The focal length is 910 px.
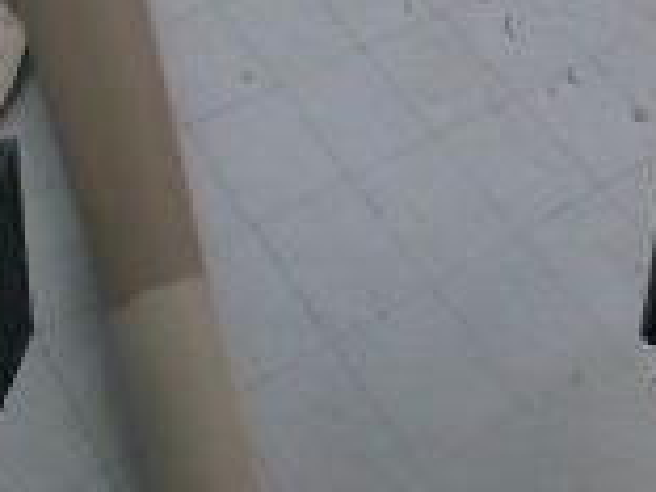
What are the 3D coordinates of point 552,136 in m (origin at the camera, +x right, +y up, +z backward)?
(0.042, 0.021, -0.174)

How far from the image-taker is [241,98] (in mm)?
167

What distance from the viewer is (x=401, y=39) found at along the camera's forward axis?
181mm

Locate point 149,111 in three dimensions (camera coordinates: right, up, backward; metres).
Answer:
(-0.030, 0.023, -0.151)

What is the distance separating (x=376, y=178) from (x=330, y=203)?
0.010m

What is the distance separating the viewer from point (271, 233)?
15.4cm

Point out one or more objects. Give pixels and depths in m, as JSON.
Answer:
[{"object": "beige spatula", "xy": [119, 199], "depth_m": 0.144}]

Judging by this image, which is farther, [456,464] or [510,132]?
[510,132]

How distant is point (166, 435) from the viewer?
132 millimetres

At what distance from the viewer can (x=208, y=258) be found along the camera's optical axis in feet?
0.490

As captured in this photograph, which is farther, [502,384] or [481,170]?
[481,170]

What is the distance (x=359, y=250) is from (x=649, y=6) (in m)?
0.092

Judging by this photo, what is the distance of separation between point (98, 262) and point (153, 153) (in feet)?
0.066

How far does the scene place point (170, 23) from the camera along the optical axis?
6.85 inches

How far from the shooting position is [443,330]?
0.150 meters

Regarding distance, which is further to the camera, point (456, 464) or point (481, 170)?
point (481, 170)

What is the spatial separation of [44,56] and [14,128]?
1.4cm

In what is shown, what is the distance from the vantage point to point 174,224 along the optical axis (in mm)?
146
